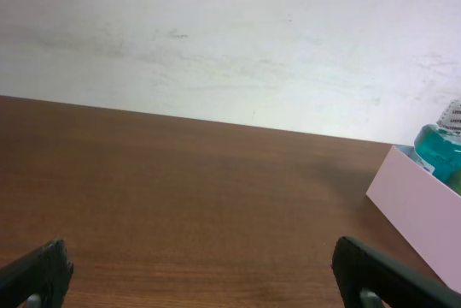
Q1. Tell me whether the jaws would still fall short of the green mouthwash bottle at (440,154) once pushed 400 mm along their axis.
[1] No [2] Yes
A1. 1

Q2. Which way, and how far, should the hand shift sideways to be centered on the green mouthwash bottle at (440,154)?
[1] right: 299 mm [2] left: 299 mm
A2. 1

